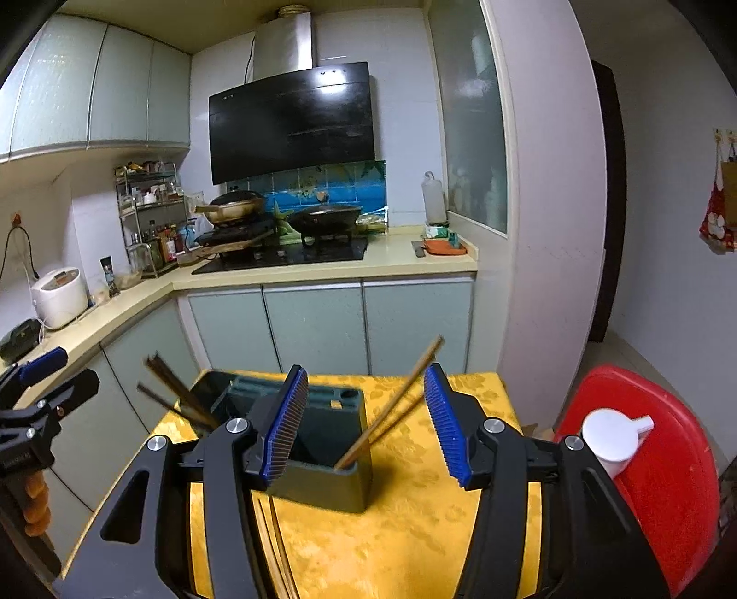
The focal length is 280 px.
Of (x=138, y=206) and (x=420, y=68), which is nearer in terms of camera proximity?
(x=138, y=206)

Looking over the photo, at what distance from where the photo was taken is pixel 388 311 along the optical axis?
0.984m

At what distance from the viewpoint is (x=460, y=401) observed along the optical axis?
0.091 metres

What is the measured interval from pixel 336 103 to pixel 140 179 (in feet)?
3.428

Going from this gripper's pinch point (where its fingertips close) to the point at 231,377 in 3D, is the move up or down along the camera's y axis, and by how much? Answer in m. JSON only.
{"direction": "down", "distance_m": 0.058}

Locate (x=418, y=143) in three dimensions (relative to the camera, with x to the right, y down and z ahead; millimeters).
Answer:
(264, -791, 1240)

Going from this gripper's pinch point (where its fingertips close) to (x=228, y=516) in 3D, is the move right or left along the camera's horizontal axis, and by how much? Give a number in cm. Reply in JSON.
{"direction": "left", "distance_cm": 3.1}

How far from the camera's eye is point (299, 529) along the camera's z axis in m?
0.263

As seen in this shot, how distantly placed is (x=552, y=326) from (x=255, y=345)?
105.5cm

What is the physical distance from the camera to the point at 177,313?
1.035 metres

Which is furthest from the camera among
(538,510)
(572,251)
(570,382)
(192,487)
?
(570,382)

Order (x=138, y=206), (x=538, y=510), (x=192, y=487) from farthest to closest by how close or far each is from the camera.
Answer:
(x=138, y=206) > (x=192, y=487) > (x=538, y=510)

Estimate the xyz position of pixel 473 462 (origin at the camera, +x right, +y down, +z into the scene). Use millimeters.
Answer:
(30, 44, 65)

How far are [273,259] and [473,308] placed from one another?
789 mm

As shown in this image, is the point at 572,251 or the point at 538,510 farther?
the point at 572,251

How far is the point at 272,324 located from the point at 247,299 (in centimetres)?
13.4

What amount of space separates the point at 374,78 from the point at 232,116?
739 millimetres

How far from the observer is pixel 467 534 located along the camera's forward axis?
0.774 feet

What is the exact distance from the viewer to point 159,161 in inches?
43.19

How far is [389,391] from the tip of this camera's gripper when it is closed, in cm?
40.4

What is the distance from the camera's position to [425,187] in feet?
4.062

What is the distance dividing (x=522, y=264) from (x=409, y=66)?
3.976 feet

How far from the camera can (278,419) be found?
84mm

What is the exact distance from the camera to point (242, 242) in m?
1.045

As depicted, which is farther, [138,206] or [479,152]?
[138,206]

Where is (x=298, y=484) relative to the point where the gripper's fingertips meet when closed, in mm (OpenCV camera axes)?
(-78, 172, 140)

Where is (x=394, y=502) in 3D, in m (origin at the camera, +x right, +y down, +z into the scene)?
(0.037, 0.257, 0.299)
